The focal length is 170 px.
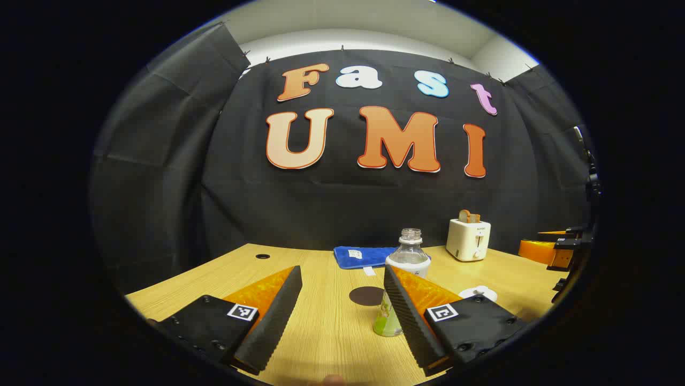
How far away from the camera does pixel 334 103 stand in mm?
719

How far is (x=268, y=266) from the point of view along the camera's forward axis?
49.8cm

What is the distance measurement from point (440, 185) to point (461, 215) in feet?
0.630

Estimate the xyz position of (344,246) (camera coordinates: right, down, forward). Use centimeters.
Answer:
(1.0, 24.5, 71.2)

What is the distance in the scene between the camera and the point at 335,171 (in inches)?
28.38

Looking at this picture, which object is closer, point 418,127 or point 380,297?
point 380,297

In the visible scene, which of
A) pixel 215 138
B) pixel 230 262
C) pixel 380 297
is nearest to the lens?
pixel 380 297

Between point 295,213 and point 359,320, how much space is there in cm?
55.9

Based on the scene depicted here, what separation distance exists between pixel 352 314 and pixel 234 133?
3.182ft

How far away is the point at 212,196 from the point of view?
68.5cm

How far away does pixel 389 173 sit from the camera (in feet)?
2.375

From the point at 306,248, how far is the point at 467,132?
1.099m

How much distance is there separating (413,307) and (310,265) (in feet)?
1.787

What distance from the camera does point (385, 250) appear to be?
0.673 metres

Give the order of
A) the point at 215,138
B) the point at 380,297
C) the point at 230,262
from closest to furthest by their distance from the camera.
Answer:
the point at 380,297 < the point at 230,262 < the point at 215,138

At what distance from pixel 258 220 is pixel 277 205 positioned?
129mm

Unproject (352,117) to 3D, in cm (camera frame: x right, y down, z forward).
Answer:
(5.0, -42.2, 71.9)

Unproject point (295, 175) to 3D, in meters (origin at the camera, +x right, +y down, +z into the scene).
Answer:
(-0.204, -0.105, 0.719)

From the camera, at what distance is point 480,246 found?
49.1cm

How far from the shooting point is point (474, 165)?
0.708 metres

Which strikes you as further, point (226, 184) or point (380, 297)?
point (226, 184)

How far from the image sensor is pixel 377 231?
0.726m

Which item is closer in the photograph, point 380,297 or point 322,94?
point 380,297
